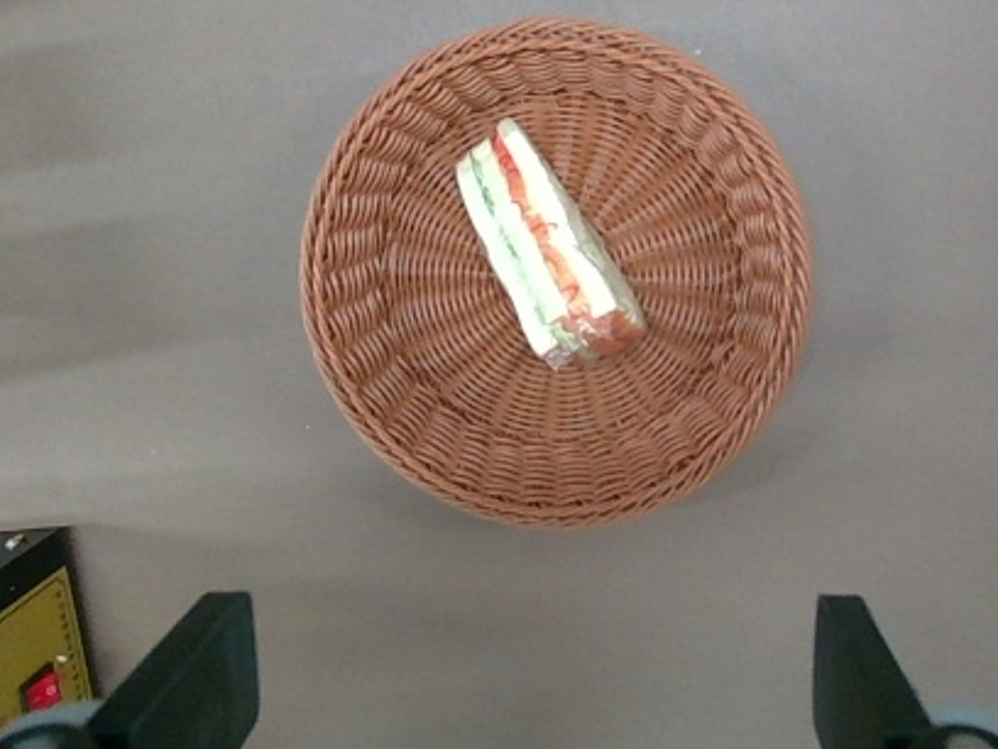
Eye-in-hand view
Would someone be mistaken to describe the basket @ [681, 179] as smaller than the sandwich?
Yes
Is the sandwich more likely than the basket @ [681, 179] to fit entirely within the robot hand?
Yes
